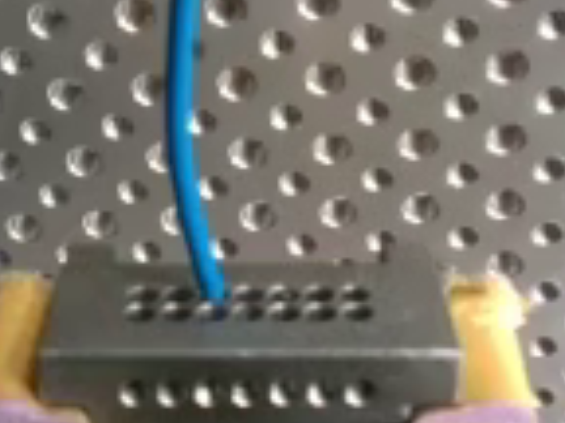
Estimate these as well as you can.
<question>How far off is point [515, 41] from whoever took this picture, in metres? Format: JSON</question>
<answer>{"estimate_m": 0.257}</answer>
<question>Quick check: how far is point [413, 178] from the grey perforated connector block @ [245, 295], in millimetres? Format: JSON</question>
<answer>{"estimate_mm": 168}</answer>
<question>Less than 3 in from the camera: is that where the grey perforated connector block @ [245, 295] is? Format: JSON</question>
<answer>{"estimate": false}</answer>
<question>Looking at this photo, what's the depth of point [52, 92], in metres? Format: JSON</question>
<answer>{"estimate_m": 0.272}</answer>
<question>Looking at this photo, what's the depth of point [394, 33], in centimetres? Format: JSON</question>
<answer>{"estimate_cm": 25.6}</answer>
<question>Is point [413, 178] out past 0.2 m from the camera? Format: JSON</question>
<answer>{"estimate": true}</answer>
